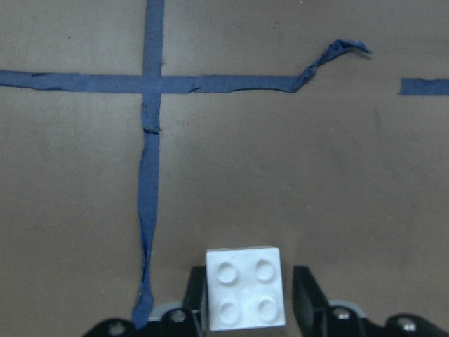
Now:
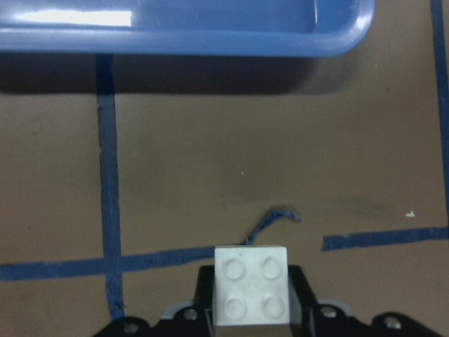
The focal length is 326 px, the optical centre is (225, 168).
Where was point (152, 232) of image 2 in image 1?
[197, 53]
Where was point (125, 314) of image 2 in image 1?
[161, 139]
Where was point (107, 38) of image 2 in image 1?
out of view
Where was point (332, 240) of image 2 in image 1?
[413, 84]
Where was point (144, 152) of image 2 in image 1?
out of view
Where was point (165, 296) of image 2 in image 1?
[207, 125]
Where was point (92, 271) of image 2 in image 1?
[129, 88]
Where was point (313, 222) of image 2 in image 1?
[388, 61]
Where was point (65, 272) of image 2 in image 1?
[100, 87]
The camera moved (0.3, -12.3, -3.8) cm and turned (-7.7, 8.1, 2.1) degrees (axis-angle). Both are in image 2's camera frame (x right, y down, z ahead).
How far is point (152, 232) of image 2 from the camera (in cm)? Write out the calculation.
Same point in image 1: (197, 53)
Lens distortion: small
Corrected for the turn = (197, 53) rotated by (7.7, -8.1, -2.1) degrees = (141, -1)
Disparity in y = -1 − 232 = -233 px
Pixels from centre = -1 − 168 = -169 px
Depth = (focal length × move down − pixels from centre × move ahead) ÷ disparity = (326 × (-12.3) − (-169) × (-3.8)) ÷ (-233) = (-4009.8 − 642.2) ÷ (-233) = -4652 ÷ (-233) = 20.0 cm
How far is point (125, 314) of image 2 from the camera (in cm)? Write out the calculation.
Same point in image 1: (161, 139)
Lens distortion: small
Corrected for the turn = (161, 139) rotated by (7.7, -8.1, -2.1) degrees = (107, 95)
Disparity in y = 95 − 314 = -219 px
Pixels from centre = 95 − 168 = -73 px
Depth = (focal length × move down − pixels from centre × move ahead) ÷ disparity = (326 × (-12.3) − (-73) × (-3.8)) ÷ (-219) = (-4009.8 − 277.4) ÷ (-219) = -4287.2 ÷ (-219) = 19.6 cm
